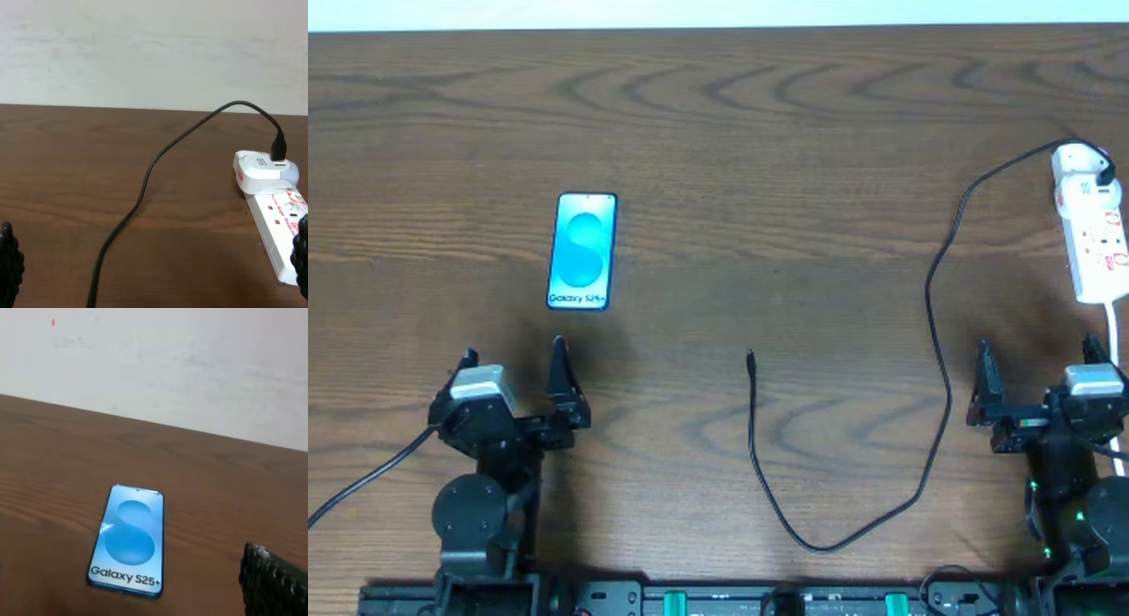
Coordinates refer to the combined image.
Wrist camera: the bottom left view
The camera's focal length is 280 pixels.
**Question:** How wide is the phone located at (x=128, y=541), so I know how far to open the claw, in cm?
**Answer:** It's about 7.2 centimeters across.

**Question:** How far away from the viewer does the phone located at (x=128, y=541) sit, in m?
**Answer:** The depth is 0.310 meters.

